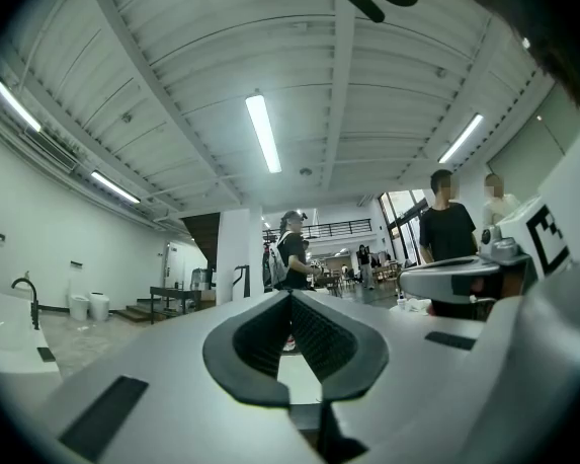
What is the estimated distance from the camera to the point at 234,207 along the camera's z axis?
3.26 metres

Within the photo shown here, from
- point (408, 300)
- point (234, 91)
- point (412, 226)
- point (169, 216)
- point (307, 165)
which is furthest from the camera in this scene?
point (412, 226)

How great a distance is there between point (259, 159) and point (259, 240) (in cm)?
150.9

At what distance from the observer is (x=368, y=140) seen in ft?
6.46

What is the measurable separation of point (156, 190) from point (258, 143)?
2507 mm

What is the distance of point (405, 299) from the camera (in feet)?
3.16

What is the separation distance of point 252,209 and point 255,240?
0.71 metres

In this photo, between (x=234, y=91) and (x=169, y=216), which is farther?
(x=169, y=216)

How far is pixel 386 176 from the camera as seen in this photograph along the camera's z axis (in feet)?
9.65

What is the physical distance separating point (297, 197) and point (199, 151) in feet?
6.70

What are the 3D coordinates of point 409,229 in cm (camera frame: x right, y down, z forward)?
(455.7, -2.3, 496.8)

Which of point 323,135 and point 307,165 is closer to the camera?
point 323,135

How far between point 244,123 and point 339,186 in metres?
2.30

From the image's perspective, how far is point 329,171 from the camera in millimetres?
2486

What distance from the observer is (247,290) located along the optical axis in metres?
3.07

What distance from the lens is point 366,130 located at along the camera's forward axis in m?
1.79

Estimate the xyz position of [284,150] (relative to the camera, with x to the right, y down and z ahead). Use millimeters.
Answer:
(-78, -1254, 2148)

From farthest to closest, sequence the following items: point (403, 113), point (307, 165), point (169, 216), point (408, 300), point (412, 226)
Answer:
point (412, 226) → point (169, 216) → point (307, 165) → point (403, 113) → point (408, 300)

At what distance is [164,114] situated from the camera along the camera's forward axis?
1088 millimetres

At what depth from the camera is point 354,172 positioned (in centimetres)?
277.9

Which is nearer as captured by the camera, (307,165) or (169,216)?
(307,165)

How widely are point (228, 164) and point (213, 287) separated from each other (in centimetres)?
318.9

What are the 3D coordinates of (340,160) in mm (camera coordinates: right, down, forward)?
(834, -1160, 2262)
